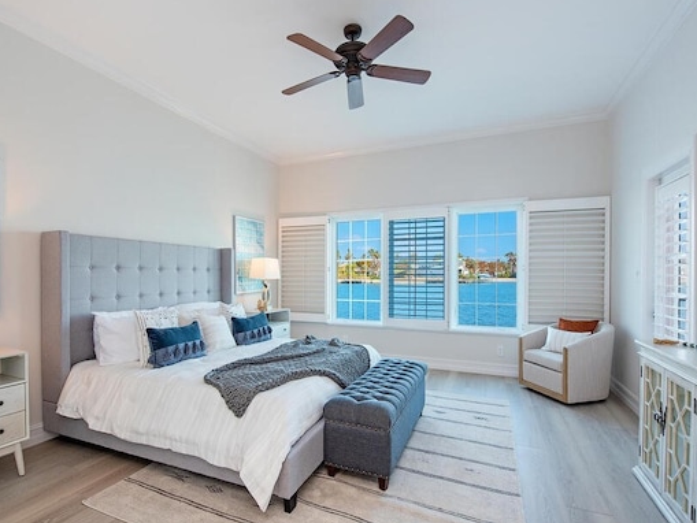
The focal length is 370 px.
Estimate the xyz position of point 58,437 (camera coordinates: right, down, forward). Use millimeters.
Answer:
(-2334, 1414, 2786)

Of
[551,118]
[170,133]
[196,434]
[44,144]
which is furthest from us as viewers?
[551,118]

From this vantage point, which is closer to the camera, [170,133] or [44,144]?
[44,144]

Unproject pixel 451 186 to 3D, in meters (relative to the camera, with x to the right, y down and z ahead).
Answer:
(1.36, -0.99, 5.22)

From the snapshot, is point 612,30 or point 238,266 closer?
point 612,30

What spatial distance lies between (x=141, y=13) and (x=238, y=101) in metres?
1.43

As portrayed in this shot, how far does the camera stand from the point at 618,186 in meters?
4.39

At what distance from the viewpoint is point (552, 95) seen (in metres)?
4.16

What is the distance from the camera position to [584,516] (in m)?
2.09

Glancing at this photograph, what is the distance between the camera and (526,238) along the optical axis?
4.86 m

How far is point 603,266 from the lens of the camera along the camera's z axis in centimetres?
458

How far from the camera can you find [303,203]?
19.6 feet

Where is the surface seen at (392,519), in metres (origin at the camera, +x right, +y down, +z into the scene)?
(0.23, 1.42, 2.01)

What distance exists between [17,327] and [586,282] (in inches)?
222

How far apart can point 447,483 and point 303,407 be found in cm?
107

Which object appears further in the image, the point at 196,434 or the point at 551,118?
the point at 551,118

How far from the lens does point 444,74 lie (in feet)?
12.0

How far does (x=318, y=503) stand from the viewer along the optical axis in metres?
2.12

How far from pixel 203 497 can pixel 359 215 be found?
13.9ft

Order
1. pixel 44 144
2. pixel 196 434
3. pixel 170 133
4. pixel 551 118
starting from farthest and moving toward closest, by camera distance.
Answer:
1. pixel 551 118
2. pixel 170 133
3. pixel 44 144
4. pixel 196 434

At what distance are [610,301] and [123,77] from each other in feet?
18.5

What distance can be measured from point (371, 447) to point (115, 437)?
70.9 inches

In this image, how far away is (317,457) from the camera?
2275 mm
